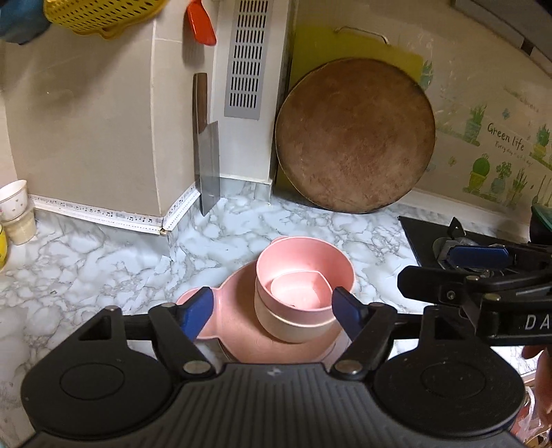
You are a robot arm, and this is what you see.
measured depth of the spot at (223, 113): 535 mm
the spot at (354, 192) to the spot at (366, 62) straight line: 315 mm
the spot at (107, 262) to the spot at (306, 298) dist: 362 mm
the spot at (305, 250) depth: 332 mm
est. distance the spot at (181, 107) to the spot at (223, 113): 158 mm
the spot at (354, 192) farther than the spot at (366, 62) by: 190 mm
